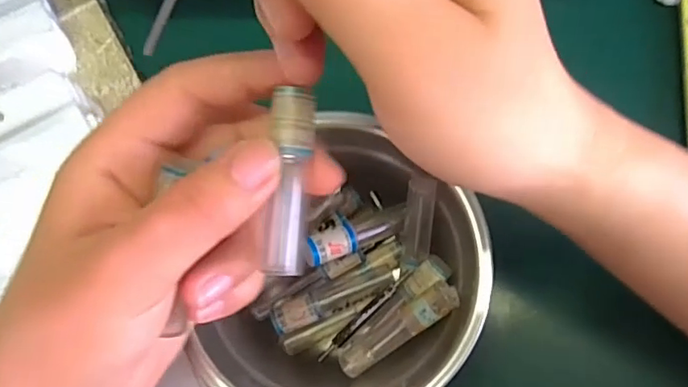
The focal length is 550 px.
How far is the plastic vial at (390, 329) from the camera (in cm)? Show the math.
Edge pixels: (340, 368), (455, 288)
Physical span: about 6.2 cm
Apparent span = sqrt((455 - 340)^2 + (368 - 288)^2) = 140 px
Distance from the camera = focal length * physical span / apparent span = 550 * 6.2 / 140 = 24.4 cm
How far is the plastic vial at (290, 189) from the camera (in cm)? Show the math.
Edge pixels: (295, 86), (284, 277)
Physical span: about 5.8 cm
Apparent span = sqrt((295 - 284)^2 + (277 - 86)^2) = 191 px
Distance from the camera = focal length * physical span / apparent span = 550 * 5.8 / 191 = 16.7 cm
